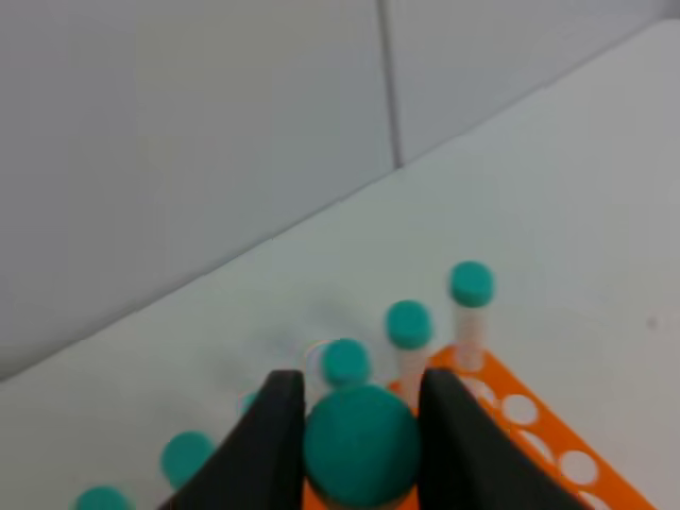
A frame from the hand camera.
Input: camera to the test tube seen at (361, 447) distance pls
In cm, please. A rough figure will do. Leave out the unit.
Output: 11
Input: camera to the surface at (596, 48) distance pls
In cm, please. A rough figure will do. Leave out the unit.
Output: 63
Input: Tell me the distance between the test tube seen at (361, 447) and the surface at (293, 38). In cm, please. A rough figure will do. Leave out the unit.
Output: 35
